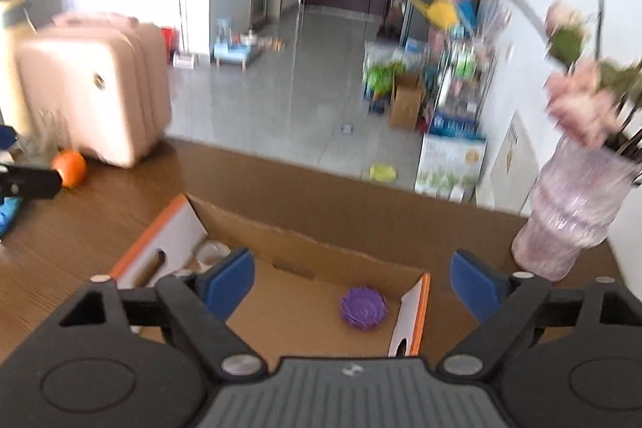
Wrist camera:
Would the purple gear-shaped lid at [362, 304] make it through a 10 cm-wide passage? yes
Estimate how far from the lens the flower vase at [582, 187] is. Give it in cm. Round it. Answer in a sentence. The estimated depth of the flower vase at [582, 187] from the camera is 41 cm.
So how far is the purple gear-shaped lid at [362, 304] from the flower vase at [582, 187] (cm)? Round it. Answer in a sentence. The 3D distance between the purple gear-shaped lid at [362, 304] and the flower vase at [582, 187] comes to 31 cm.
